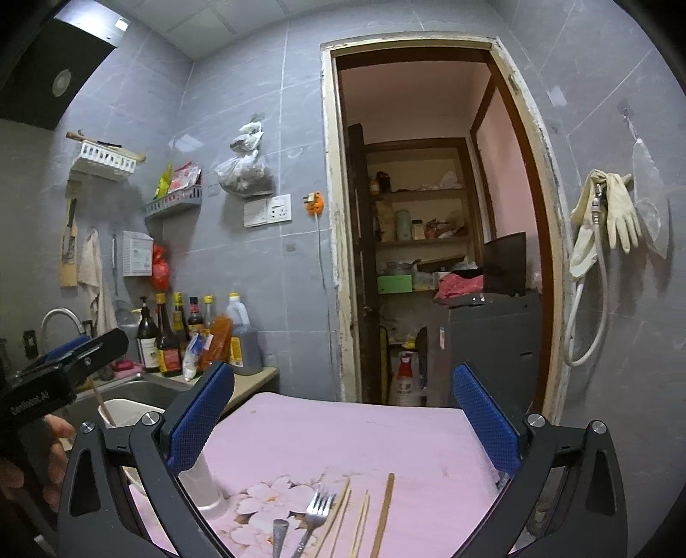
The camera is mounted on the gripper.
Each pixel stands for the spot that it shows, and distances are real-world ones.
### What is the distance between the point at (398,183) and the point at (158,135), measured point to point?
68.6 in

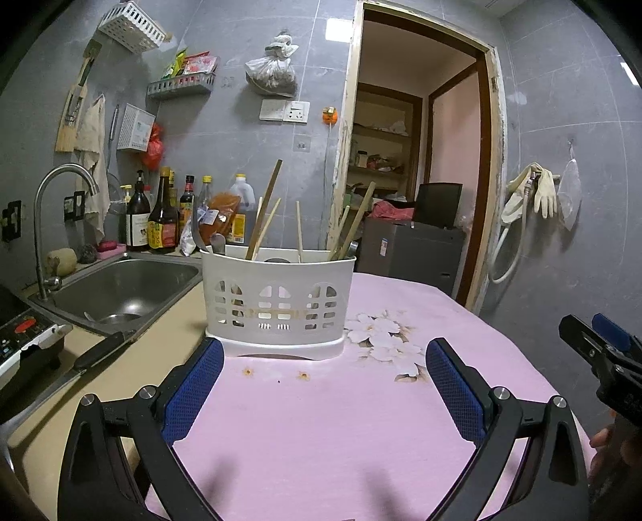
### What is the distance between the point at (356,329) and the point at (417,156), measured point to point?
80.5 in

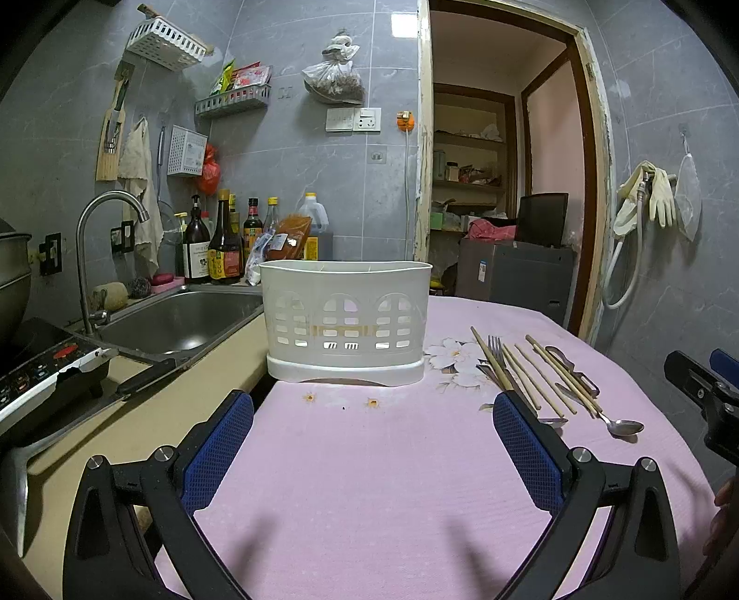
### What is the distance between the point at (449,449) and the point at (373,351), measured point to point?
5.1 in

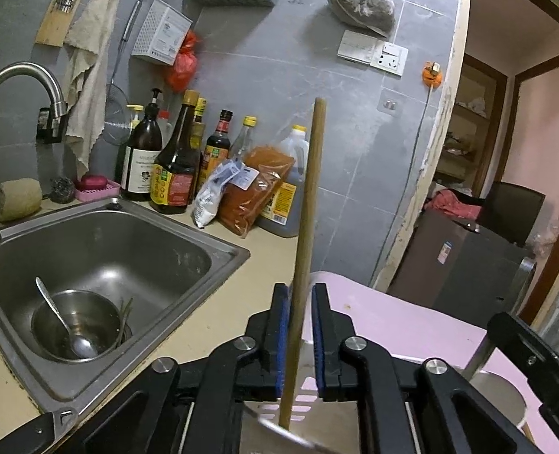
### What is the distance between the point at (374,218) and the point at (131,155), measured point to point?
23.8 in

